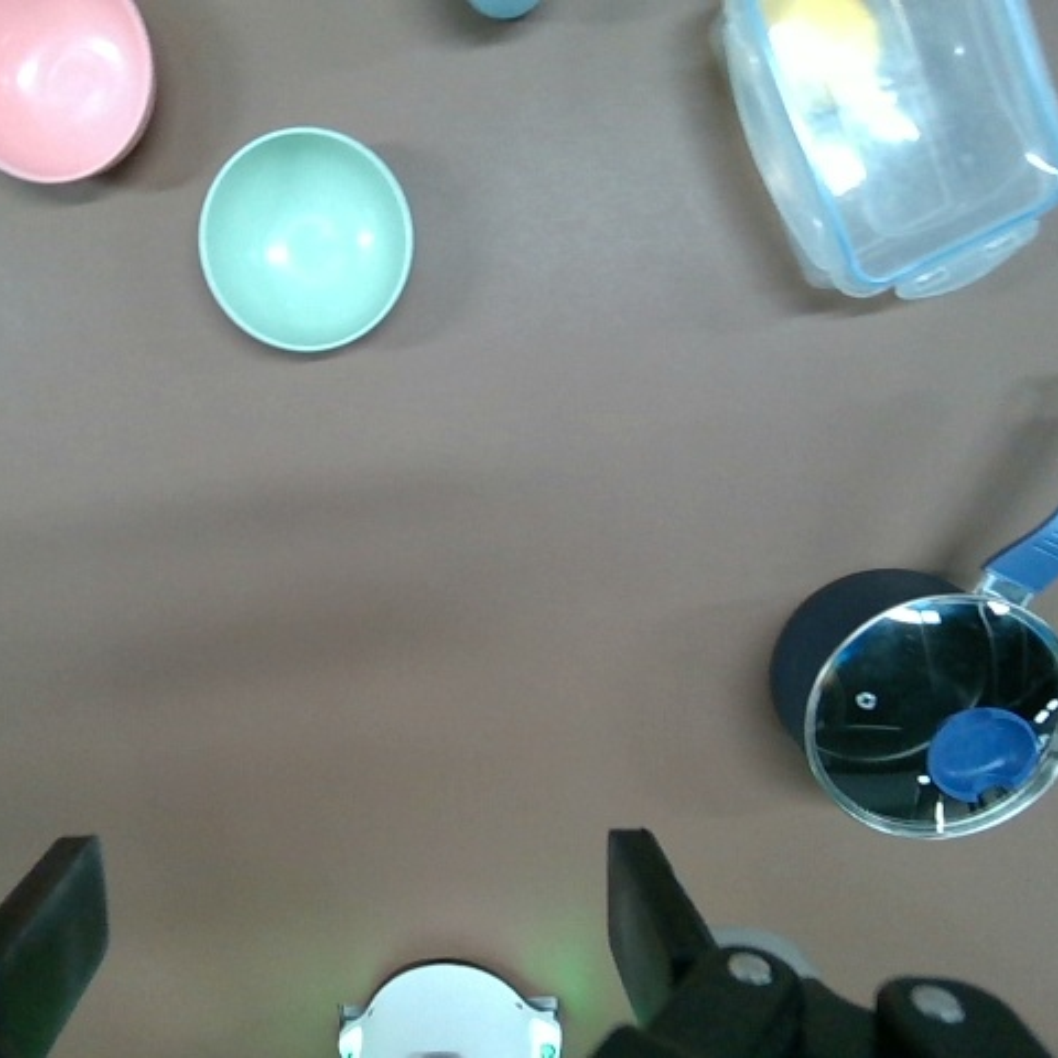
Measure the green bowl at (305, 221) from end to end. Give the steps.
Actual span: about 14.0 cm
Edges: (305, 128), (305, 351)
Span in the image = 351 - 128 = 223 px
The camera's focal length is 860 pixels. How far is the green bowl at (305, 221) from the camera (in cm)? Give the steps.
Depth = focal length * actual span / span in the image = 860 * 14.0 / 223 = 54.0 cm
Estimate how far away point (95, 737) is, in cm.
68.2
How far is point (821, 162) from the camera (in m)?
0.52
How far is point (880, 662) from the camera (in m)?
0.53
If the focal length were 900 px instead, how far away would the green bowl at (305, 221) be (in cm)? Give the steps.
Depth = focal length * actual span / span in the image = 900 * 14.0 / 223 = 56.5 cm
